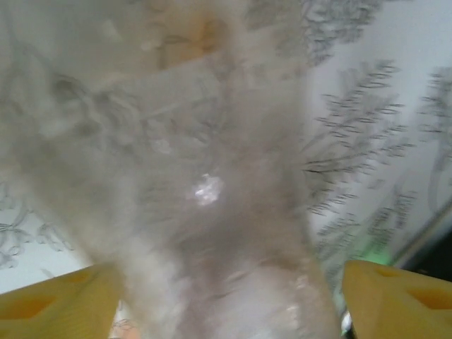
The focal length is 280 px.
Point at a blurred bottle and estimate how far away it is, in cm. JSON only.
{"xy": [212, 191], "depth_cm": 10.3}
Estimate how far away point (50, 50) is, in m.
0.078
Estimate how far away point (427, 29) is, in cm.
8.4
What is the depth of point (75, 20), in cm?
7.5
